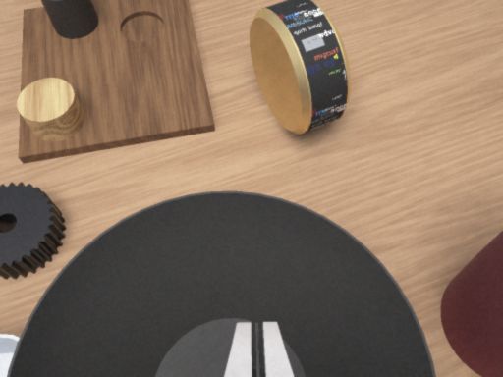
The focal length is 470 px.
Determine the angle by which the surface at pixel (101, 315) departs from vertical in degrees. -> Approx. 26°
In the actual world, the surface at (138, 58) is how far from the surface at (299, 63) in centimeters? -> Approx. 15 centimeters
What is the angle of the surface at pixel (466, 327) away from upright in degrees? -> Approx. 2°
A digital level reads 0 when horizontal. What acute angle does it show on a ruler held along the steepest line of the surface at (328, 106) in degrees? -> Approx. 82°
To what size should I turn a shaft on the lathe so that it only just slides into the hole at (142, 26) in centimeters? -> Approx. 4 centimeters
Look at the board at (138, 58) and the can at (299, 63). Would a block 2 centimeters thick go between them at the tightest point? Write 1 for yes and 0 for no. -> 1
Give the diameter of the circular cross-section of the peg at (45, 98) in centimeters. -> Approx. 4 centimeters
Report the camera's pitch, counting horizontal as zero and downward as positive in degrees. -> Approx. 61°
